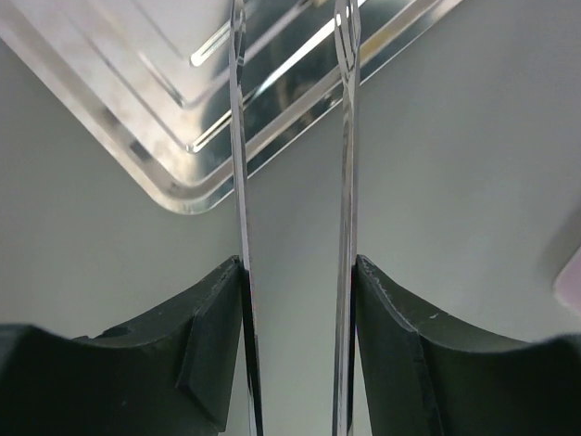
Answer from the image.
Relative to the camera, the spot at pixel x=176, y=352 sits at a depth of 7.0 cm.
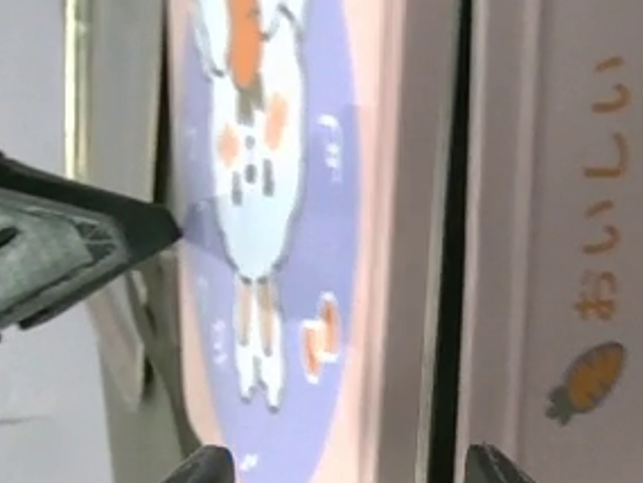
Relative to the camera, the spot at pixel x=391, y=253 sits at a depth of 15.4 cm.
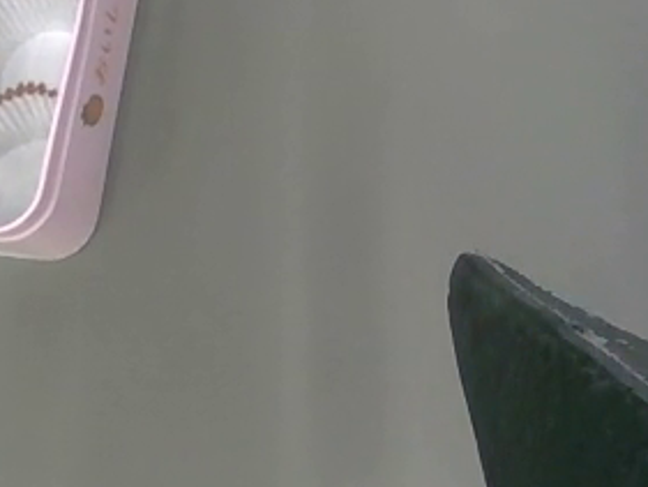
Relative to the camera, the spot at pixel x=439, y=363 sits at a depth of 35.5 cm.
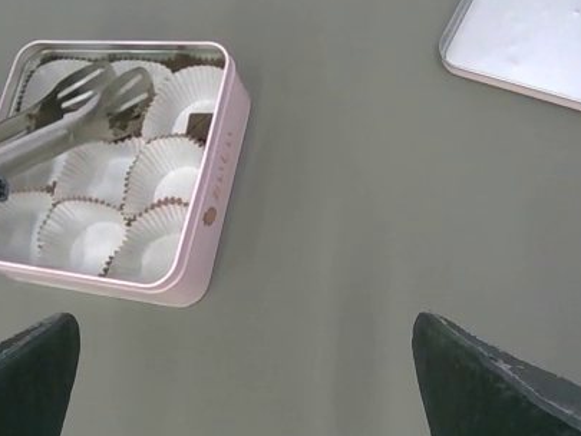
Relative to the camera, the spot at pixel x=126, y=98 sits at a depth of 42.5 cm.
